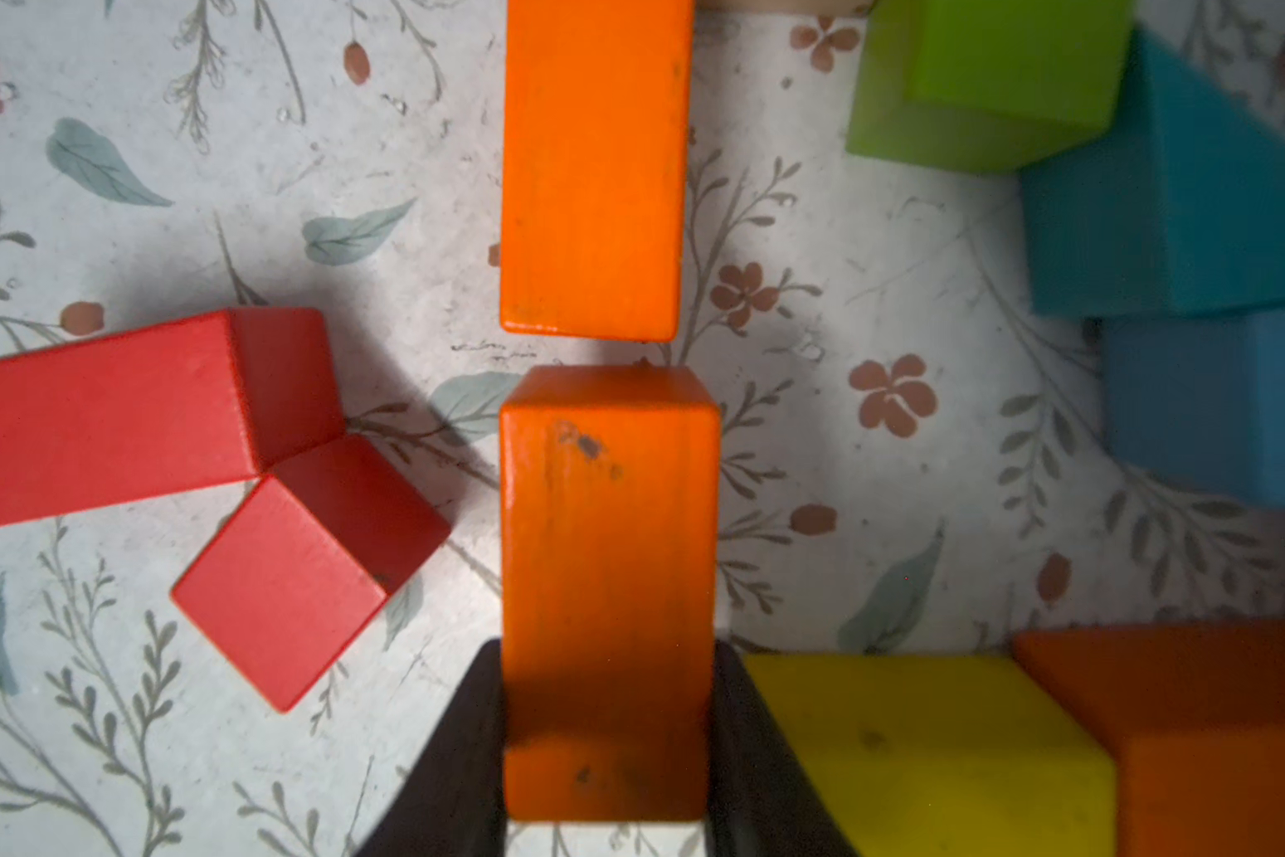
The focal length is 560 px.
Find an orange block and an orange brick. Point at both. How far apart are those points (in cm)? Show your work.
Orange block: pixel (606, 435), depth ≈ 7.5 cm
Orange brick: pixel (1264, 728), depth ≈ 8.6 cm
Difference across the image ≈ 11.1 cm
Depth difference = 8.6 - 7.5 = 1.1 cm
Distance = √(difference across the image² + depth difference²) = √(11.1² + 1.1²) = 11.2 cm
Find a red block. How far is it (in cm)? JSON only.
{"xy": [175, 406], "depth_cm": 9.7}
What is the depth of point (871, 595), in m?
0.118
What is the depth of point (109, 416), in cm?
9.8
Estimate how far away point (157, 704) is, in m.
0.133
